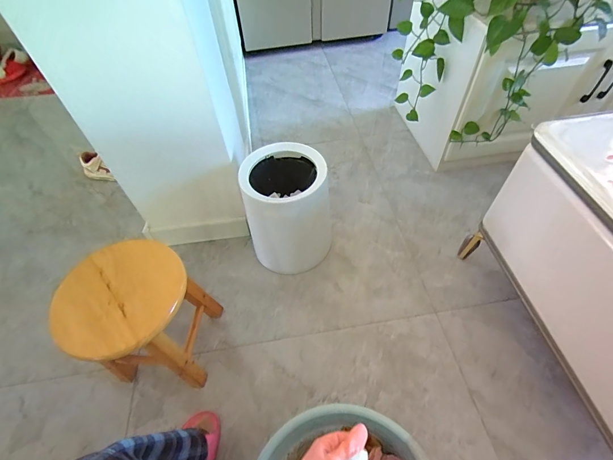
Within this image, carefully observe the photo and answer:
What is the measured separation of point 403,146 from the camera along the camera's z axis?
1290mm

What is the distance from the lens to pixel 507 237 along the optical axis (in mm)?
734

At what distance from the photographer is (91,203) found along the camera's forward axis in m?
1.222

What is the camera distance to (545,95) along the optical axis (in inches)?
40.16

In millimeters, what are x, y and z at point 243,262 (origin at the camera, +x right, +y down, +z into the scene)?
(-198, 100, 1006)

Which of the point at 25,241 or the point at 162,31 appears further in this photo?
the point at 25,241

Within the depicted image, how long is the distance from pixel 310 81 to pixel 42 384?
156.3cm

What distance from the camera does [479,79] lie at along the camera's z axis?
90.9 cm

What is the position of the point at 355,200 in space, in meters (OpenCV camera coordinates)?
(0.175, -0.106, 1.145)

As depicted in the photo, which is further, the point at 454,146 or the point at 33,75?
the point at 33,75

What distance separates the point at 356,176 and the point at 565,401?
86.4 centimetres

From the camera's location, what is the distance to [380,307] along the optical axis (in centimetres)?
88.8

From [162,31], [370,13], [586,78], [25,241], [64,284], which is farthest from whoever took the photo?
[370,13]

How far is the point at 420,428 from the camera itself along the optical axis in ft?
2.323

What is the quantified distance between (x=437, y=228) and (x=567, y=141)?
49.2 centimetres

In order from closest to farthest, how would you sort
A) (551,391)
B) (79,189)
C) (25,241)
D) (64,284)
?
(64,284), (551,391), (25,241), (79,189)

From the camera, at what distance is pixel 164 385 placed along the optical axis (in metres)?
0.809

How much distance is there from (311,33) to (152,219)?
56.55 inches

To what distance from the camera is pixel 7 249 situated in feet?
3.531

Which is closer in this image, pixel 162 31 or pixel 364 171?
pixel 162 31

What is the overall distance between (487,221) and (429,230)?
257 mm

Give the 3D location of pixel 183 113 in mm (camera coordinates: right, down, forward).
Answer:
(-295, -279, 771)

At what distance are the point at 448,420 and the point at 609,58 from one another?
106.9cm
